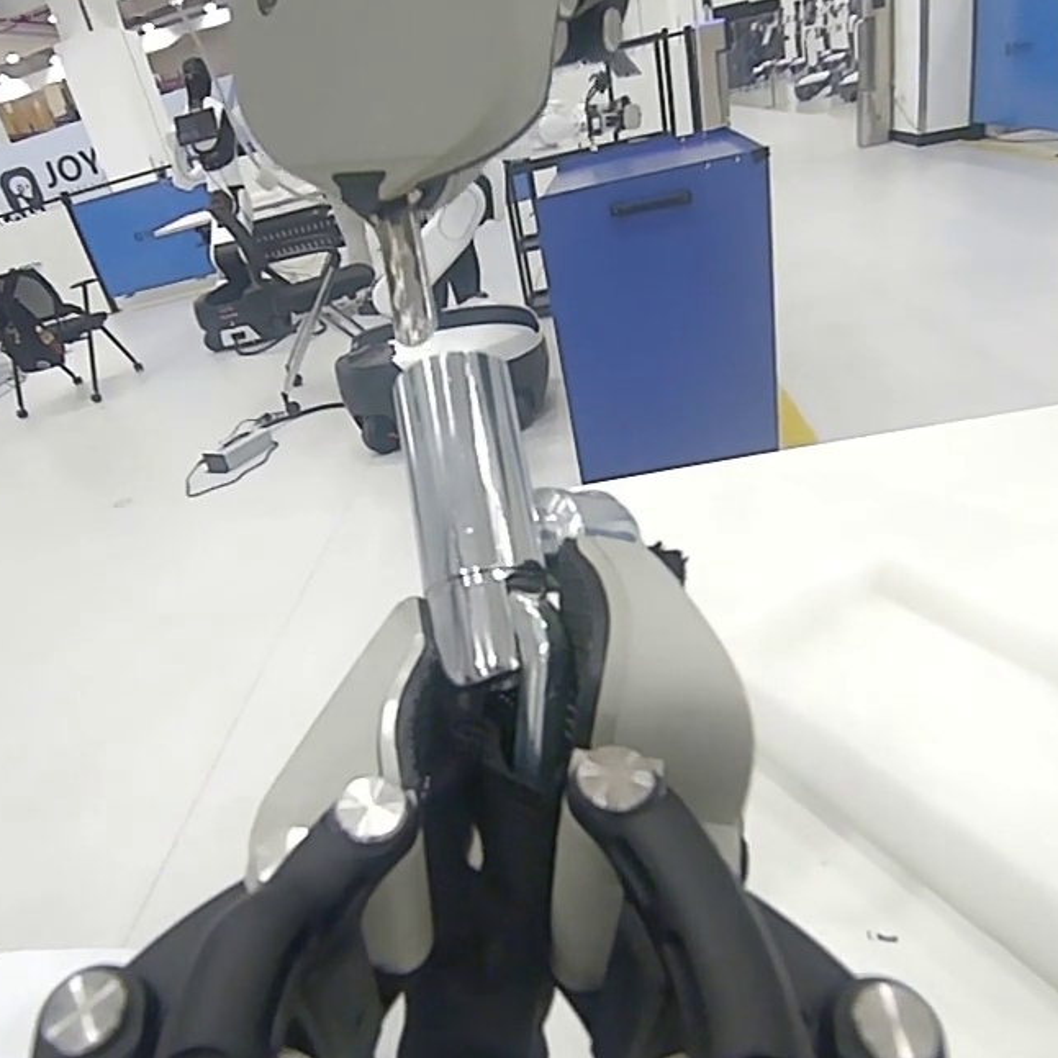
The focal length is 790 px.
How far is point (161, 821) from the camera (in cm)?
160.2
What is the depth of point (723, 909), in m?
0.07
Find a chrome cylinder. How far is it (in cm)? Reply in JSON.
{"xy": [472, 497], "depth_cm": 11.5}
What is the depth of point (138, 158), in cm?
580.4
